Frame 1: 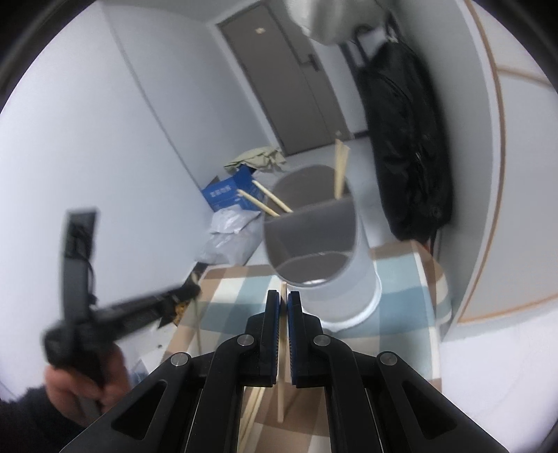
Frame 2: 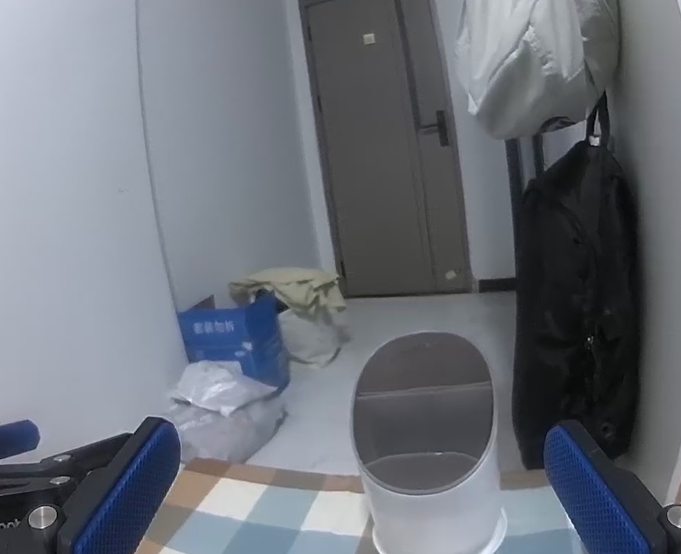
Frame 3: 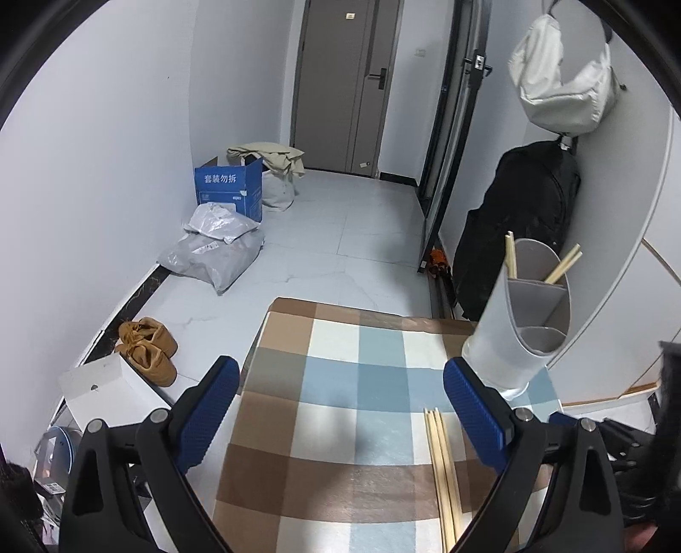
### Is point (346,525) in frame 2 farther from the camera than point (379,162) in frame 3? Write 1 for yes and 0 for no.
0

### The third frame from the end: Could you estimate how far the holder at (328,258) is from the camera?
204 mm

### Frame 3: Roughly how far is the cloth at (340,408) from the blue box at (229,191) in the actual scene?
1098 mm

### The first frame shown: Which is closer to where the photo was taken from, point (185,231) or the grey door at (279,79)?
point (185,231)

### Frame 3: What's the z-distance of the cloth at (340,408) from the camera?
256 mm

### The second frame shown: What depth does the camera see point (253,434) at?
1174 mm

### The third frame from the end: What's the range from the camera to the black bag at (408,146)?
295 mm

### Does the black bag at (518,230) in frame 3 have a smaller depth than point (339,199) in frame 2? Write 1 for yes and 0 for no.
1

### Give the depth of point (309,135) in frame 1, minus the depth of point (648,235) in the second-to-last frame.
1799 mm

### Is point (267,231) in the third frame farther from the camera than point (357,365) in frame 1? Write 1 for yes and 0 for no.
1

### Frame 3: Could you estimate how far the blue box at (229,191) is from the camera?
1049 mm

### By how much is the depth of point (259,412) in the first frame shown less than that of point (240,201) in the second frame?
1678 mm

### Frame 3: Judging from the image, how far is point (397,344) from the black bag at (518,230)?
343 mm

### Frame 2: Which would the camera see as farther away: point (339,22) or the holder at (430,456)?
point (339,22)

